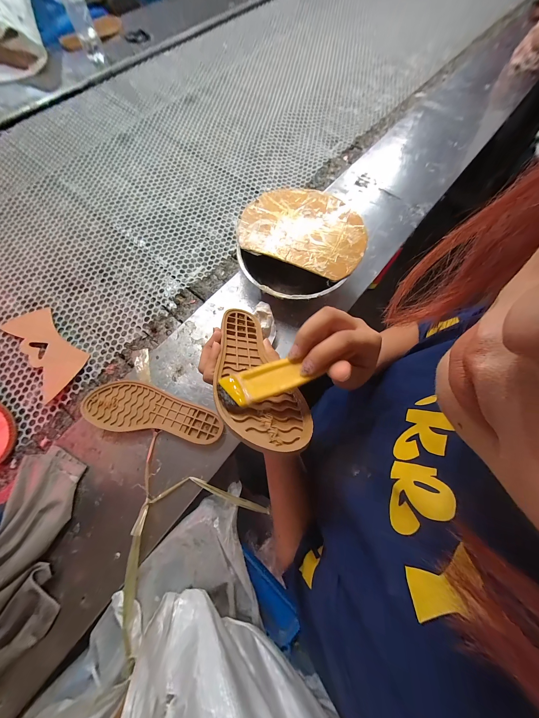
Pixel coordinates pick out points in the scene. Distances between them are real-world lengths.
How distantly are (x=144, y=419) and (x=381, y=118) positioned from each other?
3.517ft

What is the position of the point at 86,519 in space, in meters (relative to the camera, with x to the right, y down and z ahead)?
(-0.275, 0.240, 0.346)

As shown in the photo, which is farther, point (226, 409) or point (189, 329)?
point (189, 329)

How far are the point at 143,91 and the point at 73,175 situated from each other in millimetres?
385

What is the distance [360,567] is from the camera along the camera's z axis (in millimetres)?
167

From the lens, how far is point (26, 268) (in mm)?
509

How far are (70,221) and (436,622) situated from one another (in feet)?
2.769

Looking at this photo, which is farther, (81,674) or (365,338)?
(81,674)

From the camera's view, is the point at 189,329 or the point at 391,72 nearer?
the point at 189,329

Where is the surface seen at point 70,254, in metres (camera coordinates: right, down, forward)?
(-0.449, -0.236, 0.522)

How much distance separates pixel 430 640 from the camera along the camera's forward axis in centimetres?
11.9

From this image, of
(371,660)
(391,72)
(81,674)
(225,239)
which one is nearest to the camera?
(371,660)

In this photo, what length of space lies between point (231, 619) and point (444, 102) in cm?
133.5

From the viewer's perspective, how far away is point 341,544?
0.196 meters

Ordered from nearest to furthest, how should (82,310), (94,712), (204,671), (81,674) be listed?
(204,671) < (94,712) < (81,674) < (82,310)

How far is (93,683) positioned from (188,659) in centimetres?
18.1

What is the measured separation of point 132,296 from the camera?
0.492m

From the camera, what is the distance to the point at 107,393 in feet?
1.291

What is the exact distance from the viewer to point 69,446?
376 mm

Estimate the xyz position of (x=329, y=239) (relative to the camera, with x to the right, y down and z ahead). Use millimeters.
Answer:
(113, -224, 434)

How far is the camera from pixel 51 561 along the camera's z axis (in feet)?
1.067

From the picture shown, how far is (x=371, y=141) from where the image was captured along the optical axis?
2.181ft

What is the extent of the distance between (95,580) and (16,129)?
3.567 feet
